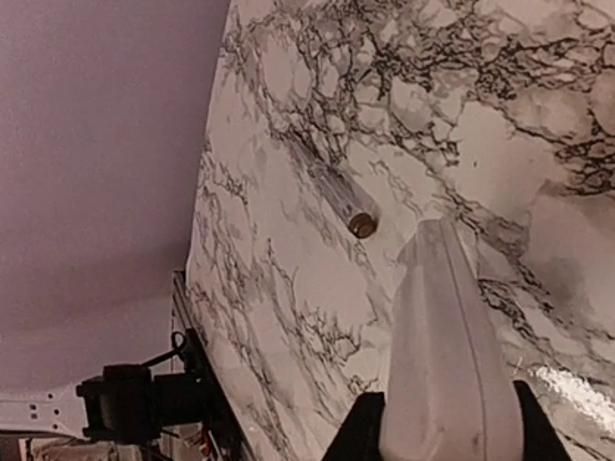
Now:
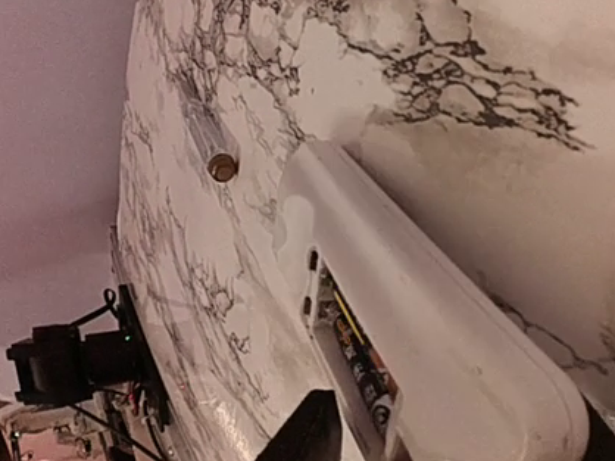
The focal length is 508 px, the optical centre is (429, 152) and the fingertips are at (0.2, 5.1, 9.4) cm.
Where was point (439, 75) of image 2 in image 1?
[610, 160]
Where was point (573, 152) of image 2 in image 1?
out of view
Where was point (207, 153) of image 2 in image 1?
[345, 211]
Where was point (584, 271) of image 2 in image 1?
out of view
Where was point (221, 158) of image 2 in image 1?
[362, 217]
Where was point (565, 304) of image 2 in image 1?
out of view
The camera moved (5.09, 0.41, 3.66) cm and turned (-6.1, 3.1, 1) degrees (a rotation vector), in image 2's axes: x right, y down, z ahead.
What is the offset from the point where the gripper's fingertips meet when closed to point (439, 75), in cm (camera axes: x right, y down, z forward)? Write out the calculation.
In image 1: (610, 160)
Lens distortion: too large to triangulate
Depth ≈ 13.4 cm
Right of the camera = (x - centre x) × depth / focal length = (439 - 429) × 13.4 / 508 = 0.3 cm
Down from the camera = (y - centre y) × depth / focal length = (75 - 152) × 13.4 / 508 = -2.0 cm
From the fingertips = (right, down, depth) - fingertips = (0.3, -2.0, 13.4) - (0.2, 5.1, 9.4) = (0.1, -7.1, 4.0) cm
Would the fingertips close on that exact spot? no
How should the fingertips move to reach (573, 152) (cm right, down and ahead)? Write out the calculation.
In image 1: out of view, so can't triangulate
Depth ≈ 10.5 cm
Right of the camera = (x - centre x) × depth / focal length = (573 - 429) × 10.5 / 508 = 3.0 cm
Down from the camera = (y - centre y) × depth / focal length = (152 - 152) × 10.5 / 508 = 0.0 cm
From the fingertips = (right, down, depth) - fingertips = (3.0, 0.0, 10.5) - (0.2, 5.1, 9.4) = (2.8, -5.1, 1.1) cm
Would the fingertips close on that exact spot? no
